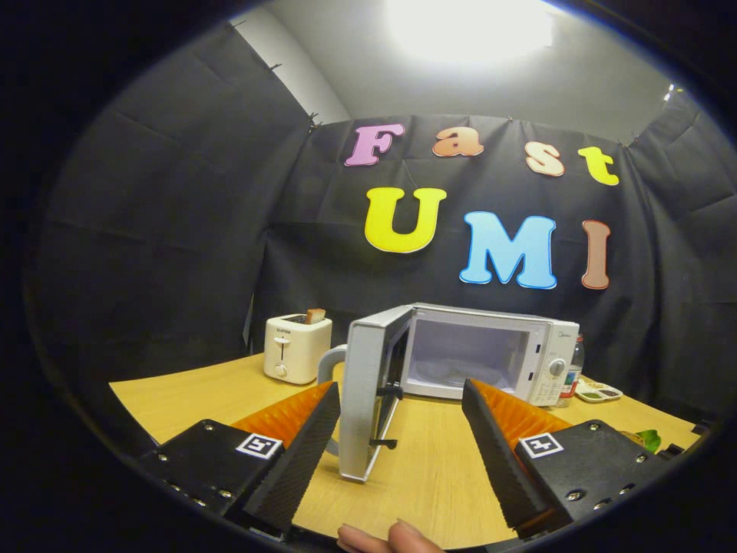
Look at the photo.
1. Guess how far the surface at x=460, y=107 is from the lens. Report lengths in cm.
172.3 centimetres
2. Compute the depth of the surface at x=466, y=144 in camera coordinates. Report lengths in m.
0.928 metres
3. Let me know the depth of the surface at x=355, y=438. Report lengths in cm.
16.8 centimetres
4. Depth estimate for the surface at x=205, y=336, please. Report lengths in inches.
31.6 inches
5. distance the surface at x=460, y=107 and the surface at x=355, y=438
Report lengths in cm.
264.3 centimetres
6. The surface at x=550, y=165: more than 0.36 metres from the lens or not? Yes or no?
Yes
